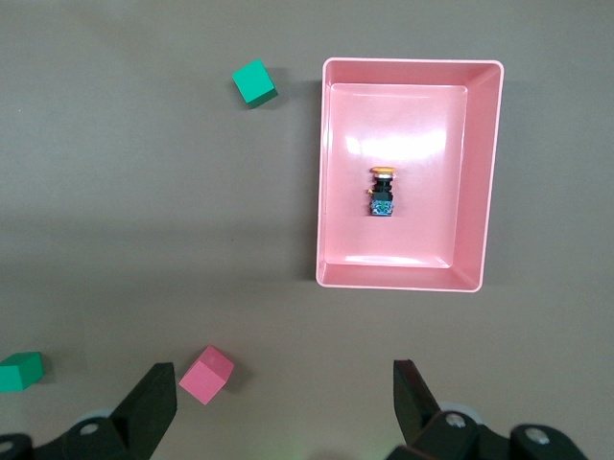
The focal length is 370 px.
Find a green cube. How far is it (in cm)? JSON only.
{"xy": [252, 79], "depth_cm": 55.2}
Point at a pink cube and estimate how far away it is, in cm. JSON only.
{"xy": [205, 378], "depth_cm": 62.4}
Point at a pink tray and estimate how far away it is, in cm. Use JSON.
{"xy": [418, 117], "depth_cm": 59.0}
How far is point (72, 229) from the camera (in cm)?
65.5
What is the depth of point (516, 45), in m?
0.563
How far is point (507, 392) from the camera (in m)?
0.662
